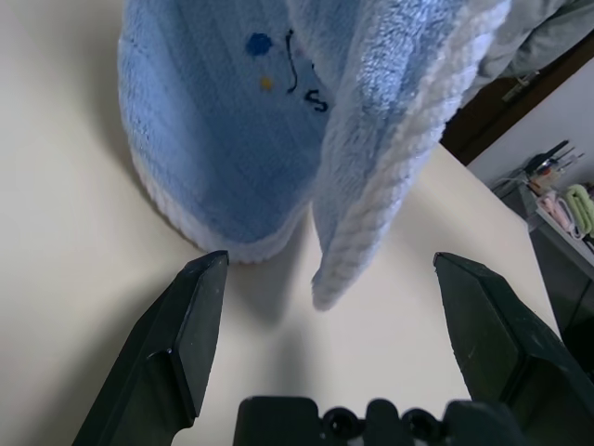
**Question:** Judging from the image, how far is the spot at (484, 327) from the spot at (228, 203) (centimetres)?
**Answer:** 12.5 cm

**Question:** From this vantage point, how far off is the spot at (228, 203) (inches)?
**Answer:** 7.1 in

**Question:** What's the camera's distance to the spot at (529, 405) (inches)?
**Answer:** 3.0 in

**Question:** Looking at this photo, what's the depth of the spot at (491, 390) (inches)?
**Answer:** 3.3 in

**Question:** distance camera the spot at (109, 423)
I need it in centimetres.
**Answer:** 6.2 cm

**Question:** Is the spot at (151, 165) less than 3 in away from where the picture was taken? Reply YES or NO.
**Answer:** NO

